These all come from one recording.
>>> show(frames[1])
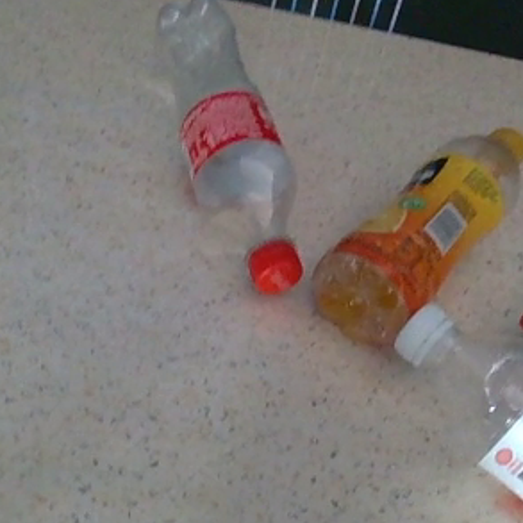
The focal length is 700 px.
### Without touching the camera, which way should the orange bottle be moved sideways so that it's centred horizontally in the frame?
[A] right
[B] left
B

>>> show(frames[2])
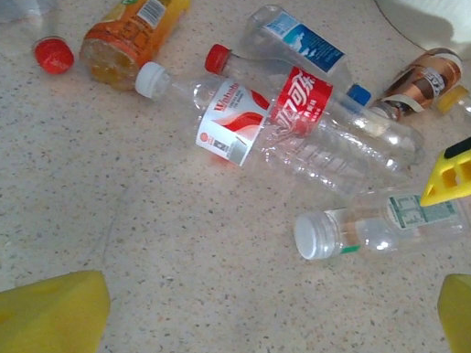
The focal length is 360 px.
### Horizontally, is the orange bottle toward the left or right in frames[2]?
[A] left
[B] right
A

